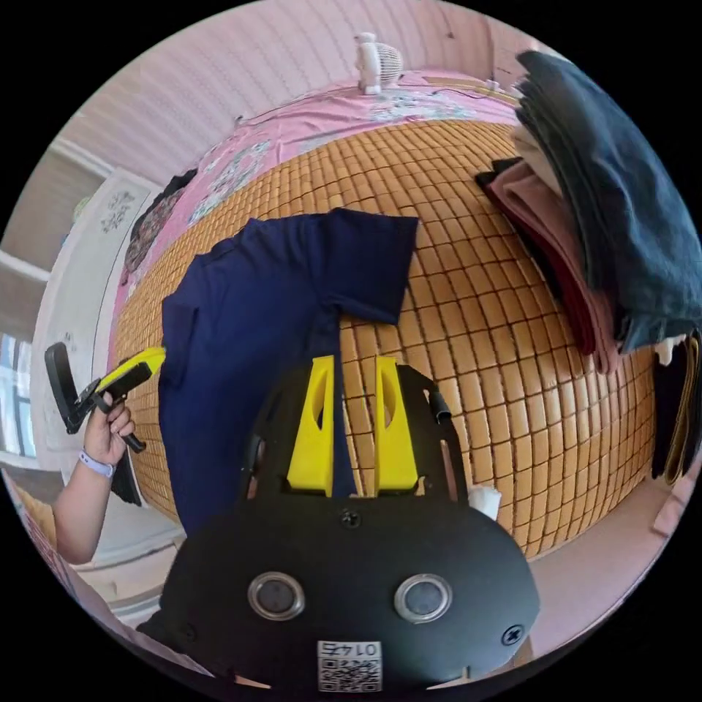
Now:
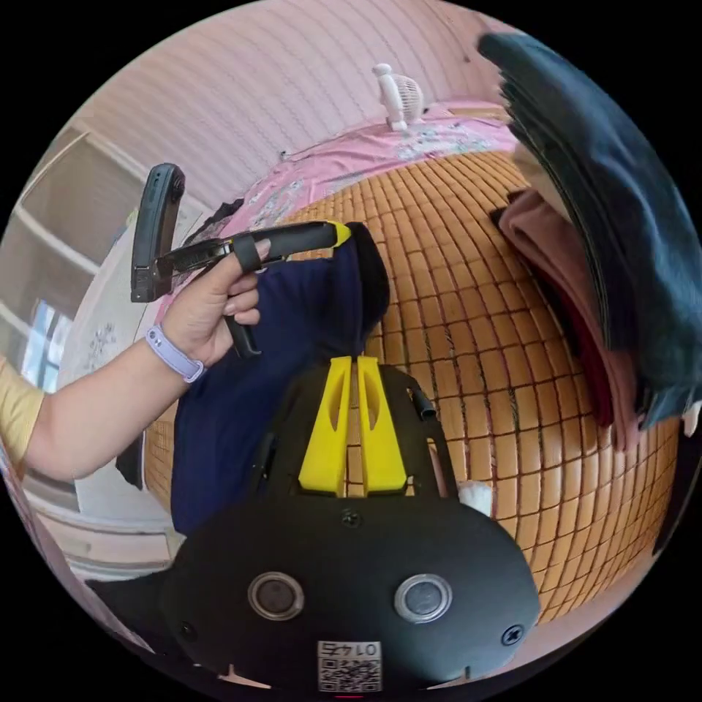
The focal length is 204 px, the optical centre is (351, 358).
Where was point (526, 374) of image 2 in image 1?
[513, 314]
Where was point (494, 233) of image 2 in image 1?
[480, 194]
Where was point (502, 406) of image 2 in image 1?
[502, 341]
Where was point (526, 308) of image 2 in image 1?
[513, 259]
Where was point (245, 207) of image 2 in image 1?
[200, 176]
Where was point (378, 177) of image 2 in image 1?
[356, 136]
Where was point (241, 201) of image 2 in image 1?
[194, 171]
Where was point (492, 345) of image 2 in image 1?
[487, 290]
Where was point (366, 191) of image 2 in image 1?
[345, 149]
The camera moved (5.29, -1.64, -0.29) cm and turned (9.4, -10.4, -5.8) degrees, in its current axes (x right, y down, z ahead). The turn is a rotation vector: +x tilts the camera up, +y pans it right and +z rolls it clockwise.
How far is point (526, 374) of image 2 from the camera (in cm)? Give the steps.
Same point in image 1: (513, 314)
Lens distortion: too large to triangulate
Depth ≈ 14.9 cm
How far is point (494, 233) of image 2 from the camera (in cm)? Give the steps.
Same point in image 1: (480, 194)
Lens distortion: too large to triangulate
Depth ≈ 20.3 cm
